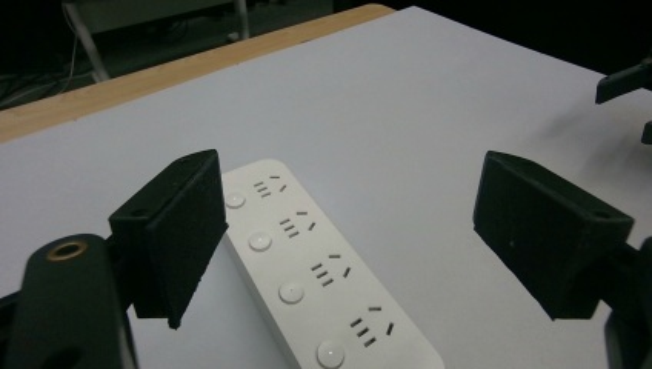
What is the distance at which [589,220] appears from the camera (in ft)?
0.221

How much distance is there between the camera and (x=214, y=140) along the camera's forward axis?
343 mm

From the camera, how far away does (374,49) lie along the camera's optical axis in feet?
1.675

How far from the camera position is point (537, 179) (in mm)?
83

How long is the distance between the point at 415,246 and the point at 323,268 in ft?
0.294

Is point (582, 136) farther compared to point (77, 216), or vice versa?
point (582, 136)

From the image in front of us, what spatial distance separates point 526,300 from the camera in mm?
237

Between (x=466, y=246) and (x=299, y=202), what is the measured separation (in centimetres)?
13.9

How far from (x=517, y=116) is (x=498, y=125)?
0.037m

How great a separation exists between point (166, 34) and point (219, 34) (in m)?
0.332

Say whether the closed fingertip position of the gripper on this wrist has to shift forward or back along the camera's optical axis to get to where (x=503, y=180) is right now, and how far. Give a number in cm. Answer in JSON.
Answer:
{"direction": "back", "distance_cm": 2.0}

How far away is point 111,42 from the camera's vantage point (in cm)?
202.9

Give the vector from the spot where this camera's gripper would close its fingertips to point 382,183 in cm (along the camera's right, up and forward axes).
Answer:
(4.2, 0.3, 20.0)

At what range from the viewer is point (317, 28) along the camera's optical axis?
59.0 centimetres

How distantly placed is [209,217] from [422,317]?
0.183m

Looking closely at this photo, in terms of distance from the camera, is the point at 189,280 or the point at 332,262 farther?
the point at 332,262

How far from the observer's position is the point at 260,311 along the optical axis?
21.9 cm

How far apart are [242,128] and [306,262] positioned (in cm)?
19.8

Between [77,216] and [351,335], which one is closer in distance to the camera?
[351,335]

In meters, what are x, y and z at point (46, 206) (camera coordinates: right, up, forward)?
(-0.233, -0.018, 0.277)

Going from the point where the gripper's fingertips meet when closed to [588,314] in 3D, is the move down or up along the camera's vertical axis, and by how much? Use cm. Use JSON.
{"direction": "down", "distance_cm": 2.8}

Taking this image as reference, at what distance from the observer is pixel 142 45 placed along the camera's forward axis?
2.034 m

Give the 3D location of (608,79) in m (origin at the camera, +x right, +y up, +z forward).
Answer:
(0.267, 0.100, 0.313)

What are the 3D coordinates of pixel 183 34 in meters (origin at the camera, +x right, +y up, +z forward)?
(-0.928, 0.979, 2.161)

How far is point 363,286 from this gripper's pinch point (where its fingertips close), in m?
0.114

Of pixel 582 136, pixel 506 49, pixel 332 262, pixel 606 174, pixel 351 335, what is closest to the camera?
pixel 351 335

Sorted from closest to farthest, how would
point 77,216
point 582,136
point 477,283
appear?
point 477,283
point 77,216
point 582,136
